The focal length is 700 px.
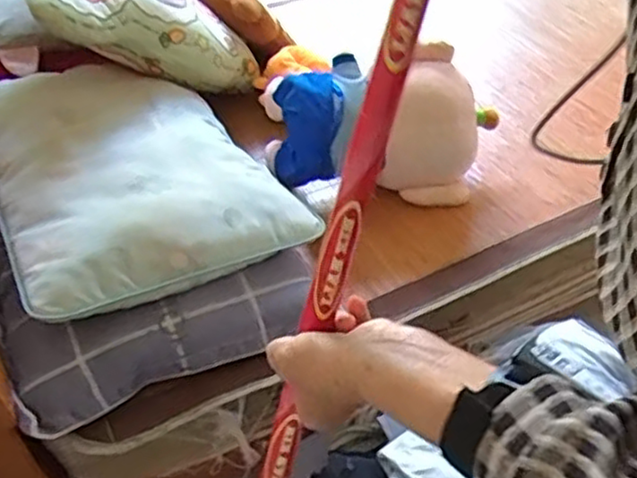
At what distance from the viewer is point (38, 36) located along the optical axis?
3.696ft

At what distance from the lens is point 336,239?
41.8cm

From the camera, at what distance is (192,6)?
114.1cm

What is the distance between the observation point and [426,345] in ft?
1.299

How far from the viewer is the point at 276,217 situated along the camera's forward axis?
87.5 centimetres

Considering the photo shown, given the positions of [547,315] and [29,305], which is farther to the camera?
[547,315]

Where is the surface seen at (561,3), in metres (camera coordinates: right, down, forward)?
(0.562, -0.547, 1.532)

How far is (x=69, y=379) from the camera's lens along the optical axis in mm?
785

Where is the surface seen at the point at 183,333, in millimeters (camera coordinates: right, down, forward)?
(-150, 105, 811)

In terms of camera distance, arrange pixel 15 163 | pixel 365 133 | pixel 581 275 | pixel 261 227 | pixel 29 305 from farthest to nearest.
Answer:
1. pixel 581 275
2. pixel 15 163
3. pixel 261 227
4. pixel 29 305
5. pixel 365 133

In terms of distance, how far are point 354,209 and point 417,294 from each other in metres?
0.520

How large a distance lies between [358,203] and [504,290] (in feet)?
2.409

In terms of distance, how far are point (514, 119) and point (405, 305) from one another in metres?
0.515

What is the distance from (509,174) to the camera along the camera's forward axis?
1111 millimetres

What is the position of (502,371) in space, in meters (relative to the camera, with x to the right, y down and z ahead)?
(0.095, 0.068, 0.356)

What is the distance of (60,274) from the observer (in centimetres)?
78.3

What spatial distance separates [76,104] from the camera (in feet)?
3.455

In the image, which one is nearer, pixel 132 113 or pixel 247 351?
pixel 247 351

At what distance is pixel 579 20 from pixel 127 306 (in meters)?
1.253

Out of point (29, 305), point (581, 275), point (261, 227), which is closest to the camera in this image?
point (29, 305)

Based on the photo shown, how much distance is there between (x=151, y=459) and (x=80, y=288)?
278 millimetres

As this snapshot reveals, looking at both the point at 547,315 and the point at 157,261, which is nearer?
the point at 157,261

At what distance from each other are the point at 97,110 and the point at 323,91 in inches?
13.30
